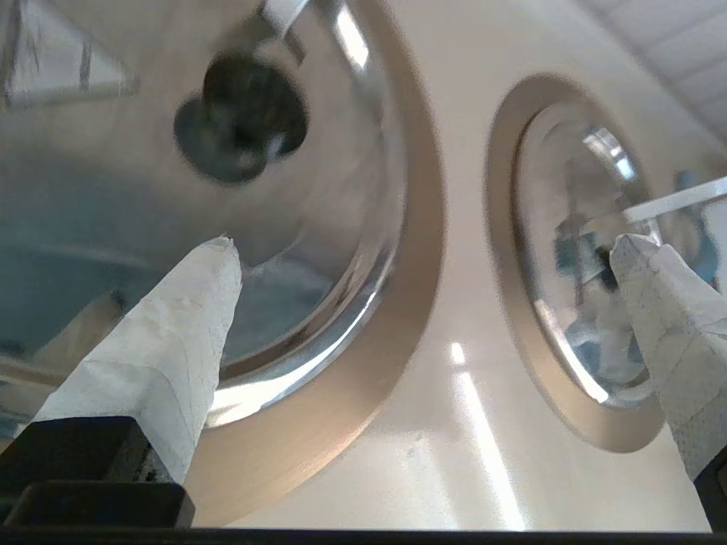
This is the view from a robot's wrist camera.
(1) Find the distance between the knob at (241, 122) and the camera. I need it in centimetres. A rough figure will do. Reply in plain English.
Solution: The estimated depth of the knob at (241, 122) from the camera is 21 cm.
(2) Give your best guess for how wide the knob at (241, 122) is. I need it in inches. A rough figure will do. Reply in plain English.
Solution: To fit around the knob at (241, 122), the fingers should spread 2 in.
